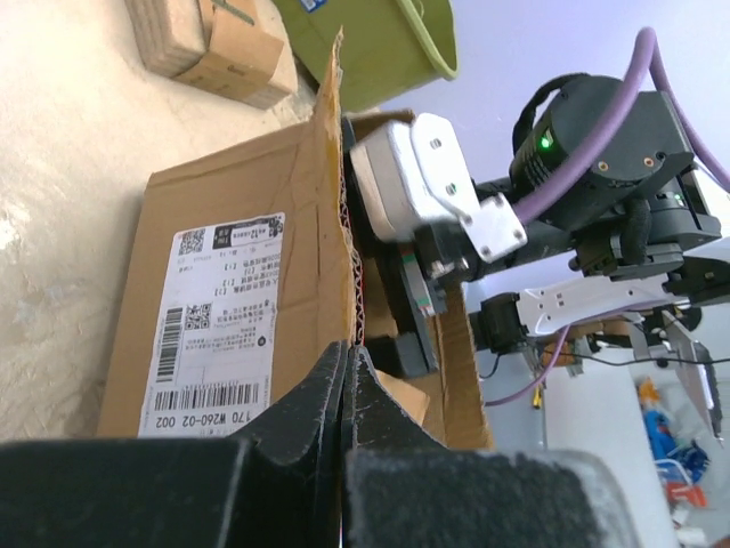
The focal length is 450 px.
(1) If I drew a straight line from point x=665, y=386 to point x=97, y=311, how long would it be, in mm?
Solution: 3611mm
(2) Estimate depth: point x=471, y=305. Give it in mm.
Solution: 881mm
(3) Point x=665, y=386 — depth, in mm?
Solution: 3041mm
